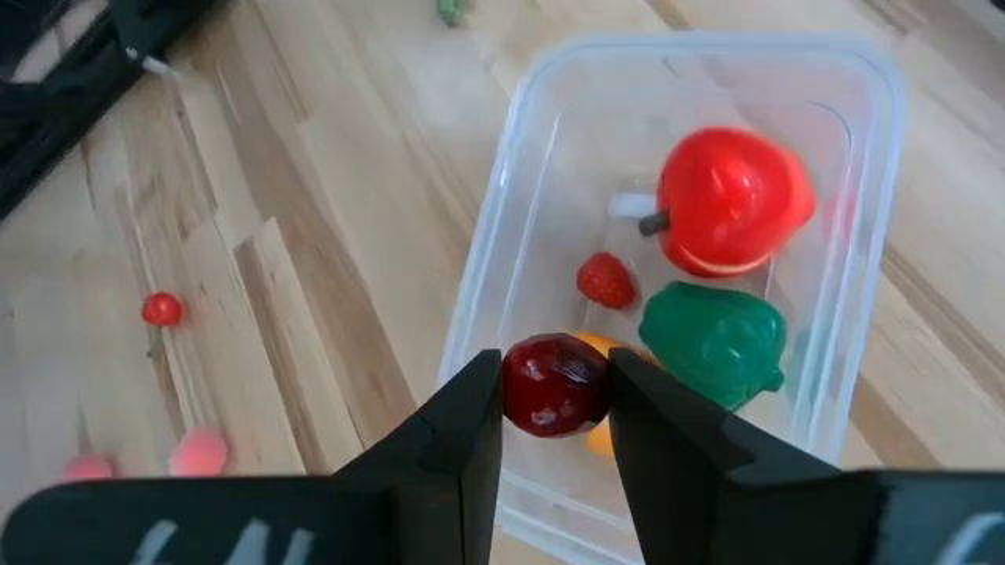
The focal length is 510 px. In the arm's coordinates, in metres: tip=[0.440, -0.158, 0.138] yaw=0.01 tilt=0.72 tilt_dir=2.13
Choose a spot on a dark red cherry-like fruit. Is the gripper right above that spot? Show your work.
Dark red cherry-like fruit: pixel (553, 386)
Where the gripper would land: (561, 370)
Offset right in the image ≈ 0.003 m
Offset up in the image ≈ -0.004 m
Image right, in the arm's axes = (cos(yaw), sin(yaw)) = (cos(0.01), sin(0.01)) = (1.000, 0.010)
Image up, in the arm's axes = (-sin(yaw), cos(yaw)) = (-0.010, 1.000)
Move = offset right × image right + offset up × image up = 0.003 × (1.000, 0.010) + (-0.004) × (-0.010, 1.000) = (0.003, -0.004) m
New position = tip + move = (0.440, -0.158) + (0.003, -0.004) = (0.443, -0.162) m
Length of the move = √(0.003² + (-0.004)²) = 0.005 m
Lined up (within 0.02 m)? 0.005 < 0.02, so yes
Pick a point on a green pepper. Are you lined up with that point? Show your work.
Green pepper: pixel (710, 341)
Where the gripper would land: (561, 370)
Offset right in the image ≈ 0.025 m
Offset up in the image ≈ 0.017 m
Image right, in the arm's axes = (cos(yaw), sin(yaw)) = (cos(0.01), sin(0.01)) = (1.000, 0.010)
Image up, in the arm's axes = (-sin(yaw), cos(yaw)) = (-0.010, 1.000)
Move = offset right × image right + offset up × image up = 0.025 × (1.000, 0.010) + 0.017 × (-0.010, 1.000) = (0.025, 0.017) m
New position = tip + move = (0.440, -0.158) + (0.025, 0.017) = (0.465, -0.141) m
Length of the move = √(0.025² + 0.017²) = 0.030 m
Lined up (within 0.02 m)? 0.030 ≥ 0.02, so no
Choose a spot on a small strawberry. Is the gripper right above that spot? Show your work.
Small strawberry: pixel (605, 281)
Where the gripper would land: (561, 370)
Offset right in the image ≈ -0.020 m (measured parallel to the ground, though from here the point appears right of the landing spot)
Offset up in the image ≈ 0.048 m
Image right, in the arm's axes = (cos(yaw), sin(yaw)) = (cos(0.01), sin(0.01)) = (1.000, 0.010)
Image up, in the arm's axes = (-sin(yaw), cos(yaw)) = (-0.010, 1.000)
Move = offset right × image right + offset up × image up = -0.020 × (1.000, 0.010) + 0.048 × (-0.010, 1.000) = (-0.020, 0.048) m
New position = tip + move = (0.440, -0.158) + (-0.020, 0.048) = (0.420, -0.110) m
Length of the move = √((-0.020)² + 0.048²) = 0.052 m
Lined up (within 0.02 m)? 0.052 ≥ 0.02, so no
